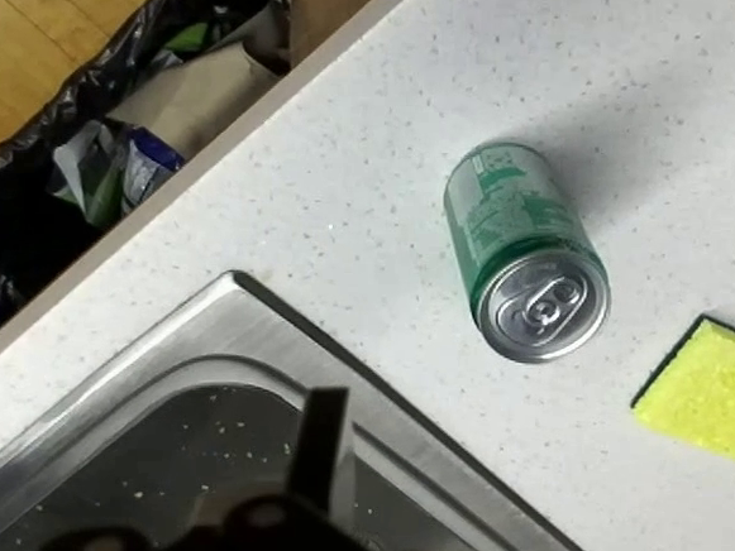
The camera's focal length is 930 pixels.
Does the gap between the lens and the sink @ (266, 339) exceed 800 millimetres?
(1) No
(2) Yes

1

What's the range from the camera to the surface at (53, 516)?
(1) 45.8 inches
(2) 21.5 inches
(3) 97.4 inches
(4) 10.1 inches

2

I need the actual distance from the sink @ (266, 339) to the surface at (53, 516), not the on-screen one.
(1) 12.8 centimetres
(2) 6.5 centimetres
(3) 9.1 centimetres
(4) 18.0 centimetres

4

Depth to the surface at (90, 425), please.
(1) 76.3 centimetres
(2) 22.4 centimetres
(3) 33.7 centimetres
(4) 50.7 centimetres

4

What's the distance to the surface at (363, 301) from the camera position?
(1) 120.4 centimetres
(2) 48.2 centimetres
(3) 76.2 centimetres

2

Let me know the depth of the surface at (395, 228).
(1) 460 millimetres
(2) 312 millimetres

1

